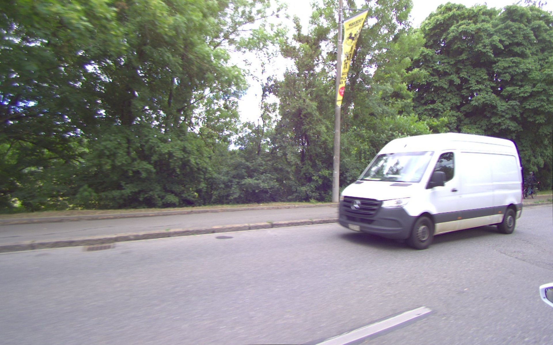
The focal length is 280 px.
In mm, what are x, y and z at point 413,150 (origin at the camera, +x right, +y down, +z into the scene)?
(3583, -615, 7553)

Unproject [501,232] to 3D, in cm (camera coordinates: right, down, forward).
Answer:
(589, 148, 749)

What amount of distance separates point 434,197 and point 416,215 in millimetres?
634

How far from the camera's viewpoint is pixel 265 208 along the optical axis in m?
9.79

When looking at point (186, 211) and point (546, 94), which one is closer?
point (186, 211)

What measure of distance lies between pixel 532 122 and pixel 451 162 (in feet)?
62.2

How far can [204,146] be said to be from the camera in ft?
39.7

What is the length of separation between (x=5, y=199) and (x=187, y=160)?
11.8m

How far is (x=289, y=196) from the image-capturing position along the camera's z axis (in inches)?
528

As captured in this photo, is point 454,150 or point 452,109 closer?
point 454,150

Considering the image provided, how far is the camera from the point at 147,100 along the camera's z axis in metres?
9.57

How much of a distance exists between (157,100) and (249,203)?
5099 mm

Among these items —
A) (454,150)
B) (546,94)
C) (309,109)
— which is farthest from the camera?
(546,94)

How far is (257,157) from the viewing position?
11.2 meters

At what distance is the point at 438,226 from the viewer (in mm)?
6326

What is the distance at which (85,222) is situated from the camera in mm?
6994

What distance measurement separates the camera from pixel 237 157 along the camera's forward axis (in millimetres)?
11176

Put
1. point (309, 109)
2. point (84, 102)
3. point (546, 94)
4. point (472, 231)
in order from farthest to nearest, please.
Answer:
point (546, 94) → point (309, 109) → point (84, 102) → point (472, 231)

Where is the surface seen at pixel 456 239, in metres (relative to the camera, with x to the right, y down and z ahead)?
(4.17, 1.46, 6.65)

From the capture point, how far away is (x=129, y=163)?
9.29 metres

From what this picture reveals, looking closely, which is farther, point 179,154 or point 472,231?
point 179,154

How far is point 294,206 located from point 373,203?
13.4 feet

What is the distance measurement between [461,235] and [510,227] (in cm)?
257
